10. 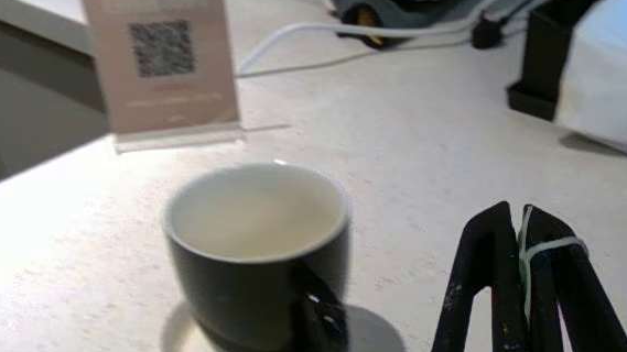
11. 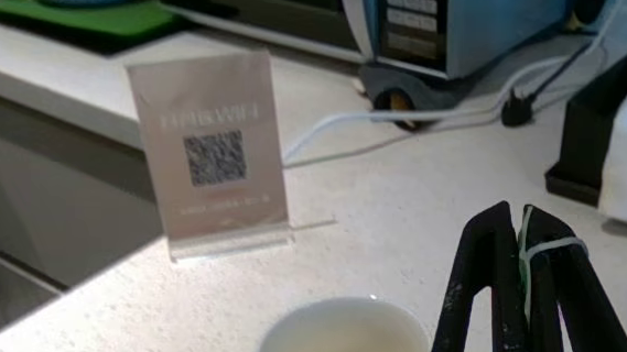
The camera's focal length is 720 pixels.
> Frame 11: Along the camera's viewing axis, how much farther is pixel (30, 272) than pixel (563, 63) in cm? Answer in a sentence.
From the camera, pixel (30, 272) is more distant than pixel (563, 63) by 49.8 cm.
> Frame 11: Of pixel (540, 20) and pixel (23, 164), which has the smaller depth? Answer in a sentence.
Weighing pixel (540, 20) against pixel (23, 164) for camera distance, the nearer is pixel (540, 20).
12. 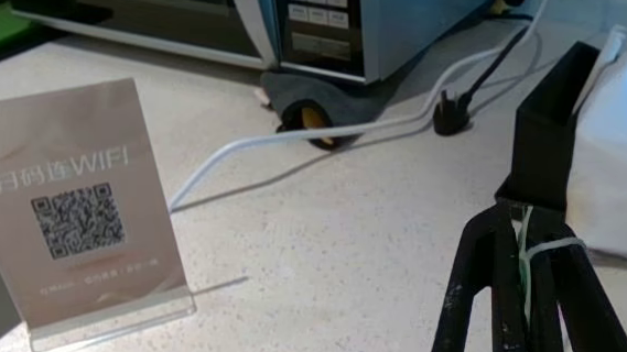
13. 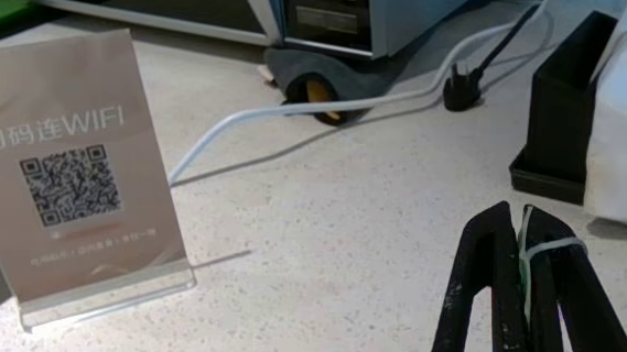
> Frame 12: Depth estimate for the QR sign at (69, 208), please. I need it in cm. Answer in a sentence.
The range from the camera to the QR sign at (69, 208) is 45.5 cm.
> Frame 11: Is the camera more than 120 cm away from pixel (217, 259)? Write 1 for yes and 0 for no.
0
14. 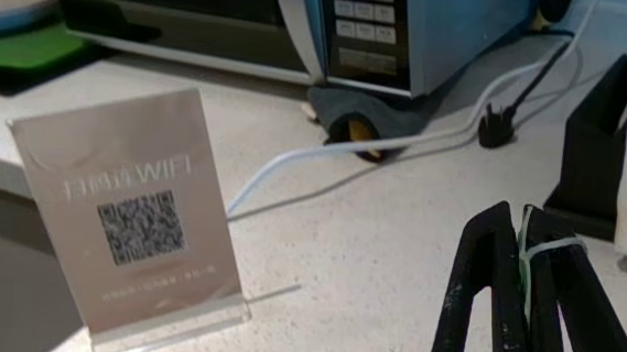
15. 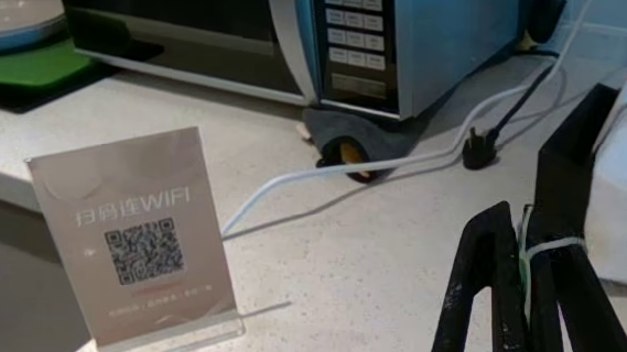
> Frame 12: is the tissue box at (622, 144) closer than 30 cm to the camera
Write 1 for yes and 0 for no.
0
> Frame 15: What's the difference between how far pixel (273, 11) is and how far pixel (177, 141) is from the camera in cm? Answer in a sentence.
Relative to the camera, pixel (273, 11) is deeper than pixel (177, 141) by 27.0 cm.
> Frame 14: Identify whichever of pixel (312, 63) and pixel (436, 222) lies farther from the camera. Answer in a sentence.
Of pixel (312, 63) and pixel (436, 222), the more distant from the viewpoint is pixel (312, 63).
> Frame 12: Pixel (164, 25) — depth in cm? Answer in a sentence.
From where the picture was taken, pixel (164, 25) is about 81.5 cm away.
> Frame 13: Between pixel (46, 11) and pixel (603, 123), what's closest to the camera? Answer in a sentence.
Comparing how far pixel (46, 11) and pixel (603, 123) are from the camera, the nearer is pixel (603, 123).
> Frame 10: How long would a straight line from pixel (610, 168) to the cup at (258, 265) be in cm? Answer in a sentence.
Going straight from pixel (610, 168) to the cup at (258, 265) covers 35.6 cm.
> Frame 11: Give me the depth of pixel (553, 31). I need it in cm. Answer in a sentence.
Pixel (553, 31) sits 99.9 cm from the camera.
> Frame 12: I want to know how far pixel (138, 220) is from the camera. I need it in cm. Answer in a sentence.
The distance between the lens and pixel (138, 220) is 47.2 cm.
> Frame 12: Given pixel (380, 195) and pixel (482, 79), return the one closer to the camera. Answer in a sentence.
Between pixel (380, 195) and pixel (482, 79), the one that comes first in depth is pixel (380, 195).
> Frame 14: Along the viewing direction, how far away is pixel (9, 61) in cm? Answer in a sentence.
The camera sees pixel (9, 61) at a depth of 92.1 cm.
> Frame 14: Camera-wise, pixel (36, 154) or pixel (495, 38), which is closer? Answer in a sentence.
Measured from the camera, the closer of pixel (36, 154) and pixel (495, 38) is pixel (36, 154).
